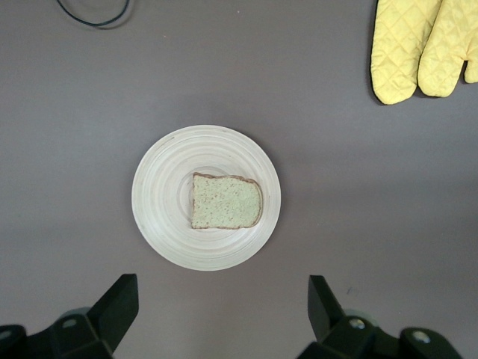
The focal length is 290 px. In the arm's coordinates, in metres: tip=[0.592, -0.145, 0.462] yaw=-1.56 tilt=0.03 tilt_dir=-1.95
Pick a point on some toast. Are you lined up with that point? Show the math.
Toast: pixel (225, 203)
Spot straight below the gripper: (231, 192)
Gap right in the picture ≈ -0.012 m
Gap up in the picture ≈ -0.022 m
Picture right, in the arm's axes = (cos(yaw), sin(yaw)) = (cos(-1.56), sin(-1.56)) = (0.011, -1.000)
Picture up, in the arm's axes = (-sin(yaw), cos(yaw)) = (1.000, 0.011)
Move = gap right × picture right + gap up × picture up = -0.012 × (0.011, -1.000) + (-0.022) × (1.000, 0.011) = (-0.022, 0.012) m
Goal = tip + move = (0.592, -0.145) + (-0.022, 0.012) = (0.570, -0.133) m
Length of the move = √((-0.022)² + 0.012²) = 0.025 m
Lined up (within 0.02 m)? 0.025 ≥ 0.02, so no
